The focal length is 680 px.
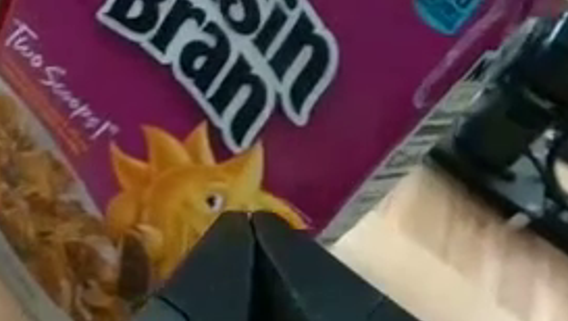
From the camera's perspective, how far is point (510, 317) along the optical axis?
52.5 cm

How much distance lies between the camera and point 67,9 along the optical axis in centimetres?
11.8

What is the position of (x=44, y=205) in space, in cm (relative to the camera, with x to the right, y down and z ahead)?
(-5.0, 0.9, 13.7)

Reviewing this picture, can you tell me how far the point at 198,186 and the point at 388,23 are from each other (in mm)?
44

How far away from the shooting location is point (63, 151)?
0.424 ft

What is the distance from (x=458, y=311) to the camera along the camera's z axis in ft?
0.82

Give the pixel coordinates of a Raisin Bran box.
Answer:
[250, 59]

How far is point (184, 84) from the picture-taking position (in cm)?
11.3

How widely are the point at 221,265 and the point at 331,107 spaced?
32mm

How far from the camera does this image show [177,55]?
112mm

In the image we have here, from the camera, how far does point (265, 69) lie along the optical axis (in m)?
0.11

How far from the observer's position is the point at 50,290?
0.14 metres

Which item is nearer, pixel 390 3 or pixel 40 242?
pixel 390 3

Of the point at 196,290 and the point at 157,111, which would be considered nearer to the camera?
the point at 196,290

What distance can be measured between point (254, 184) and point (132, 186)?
26 mm

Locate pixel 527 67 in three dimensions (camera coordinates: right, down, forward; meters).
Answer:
(0.199, -0.078, 0.587)

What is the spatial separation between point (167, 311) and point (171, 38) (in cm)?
5.6
